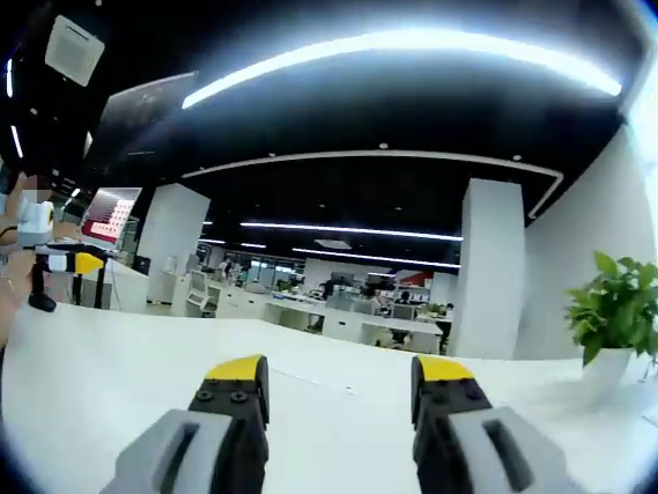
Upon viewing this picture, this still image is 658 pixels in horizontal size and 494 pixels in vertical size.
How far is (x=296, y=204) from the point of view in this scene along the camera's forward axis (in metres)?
4.53

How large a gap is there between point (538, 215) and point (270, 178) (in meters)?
4.23

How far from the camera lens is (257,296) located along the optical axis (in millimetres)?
2678

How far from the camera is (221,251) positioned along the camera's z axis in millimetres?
4750

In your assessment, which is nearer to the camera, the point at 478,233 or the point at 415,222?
the point at 478,233

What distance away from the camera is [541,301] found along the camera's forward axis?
2071mm

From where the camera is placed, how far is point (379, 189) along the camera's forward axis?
3.43 meters

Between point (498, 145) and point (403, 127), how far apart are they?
3.296 feet

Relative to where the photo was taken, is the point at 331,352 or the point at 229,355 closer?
the point at 229,355

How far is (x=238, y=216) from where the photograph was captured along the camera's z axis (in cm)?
483.3

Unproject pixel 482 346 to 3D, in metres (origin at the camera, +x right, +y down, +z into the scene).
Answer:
(1.535, 0.997, 1.939)

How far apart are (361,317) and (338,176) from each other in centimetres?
201.3

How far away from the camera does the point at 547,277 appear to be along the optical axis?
6.725 feet

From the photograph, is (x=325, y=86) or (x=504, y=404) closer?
(x=504, y=404)

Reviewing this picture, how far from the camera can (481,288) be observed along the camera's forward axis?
209.1 cm

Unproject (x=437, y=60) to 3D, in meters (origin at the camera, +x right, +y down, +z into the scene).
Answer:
(0.779, -1.392, 1.274)

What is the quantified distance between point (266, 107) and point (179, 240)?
3479 mm

